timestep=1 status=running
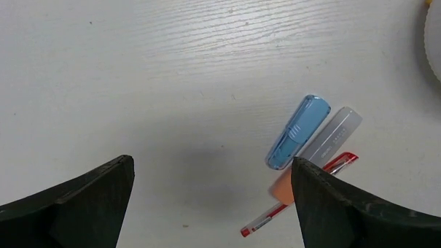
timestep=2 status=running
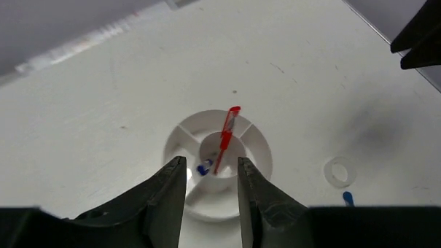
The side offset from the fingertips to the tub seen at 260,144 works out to 2.4 in to the right.
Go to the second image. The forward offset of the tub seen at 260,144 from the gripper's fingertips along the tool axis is 6.4 in.
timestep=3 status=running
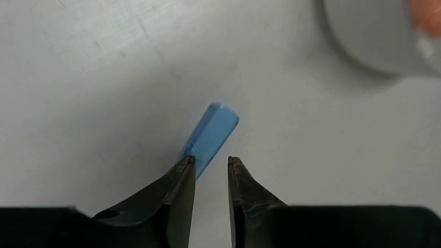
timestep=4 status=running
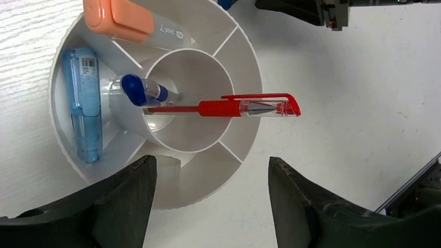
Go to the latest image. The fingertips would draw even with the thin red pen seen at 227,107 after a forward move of 1.5 in.
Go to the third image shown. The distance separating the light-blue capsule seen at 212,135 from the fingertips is 3.5 in.
